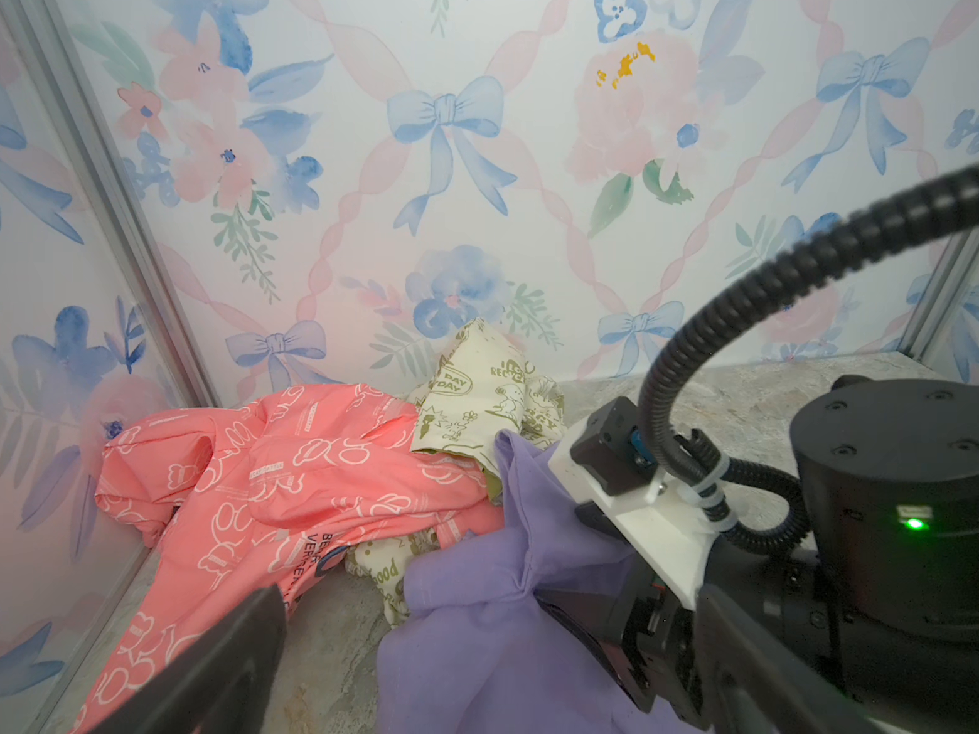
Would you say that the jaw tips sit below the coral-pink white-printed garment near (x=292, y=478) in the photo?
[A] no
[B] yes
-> B
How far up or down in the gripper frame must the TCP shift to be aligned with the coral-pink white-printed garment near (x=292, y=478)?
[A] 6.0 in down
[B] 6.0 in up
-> A
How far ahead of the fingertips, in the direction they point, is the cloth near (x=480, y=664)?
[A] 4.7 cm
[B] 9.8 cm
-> B
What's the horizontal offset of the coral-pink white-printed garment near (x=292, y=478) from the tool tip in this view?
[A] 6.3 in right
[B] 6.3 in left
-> B
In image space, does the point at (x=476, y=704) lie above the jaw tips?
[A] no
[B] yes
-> A
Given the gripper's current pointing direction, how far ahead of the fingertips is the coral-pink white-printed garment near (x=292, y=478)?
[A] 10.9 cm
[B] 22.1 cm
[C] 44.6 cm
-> B
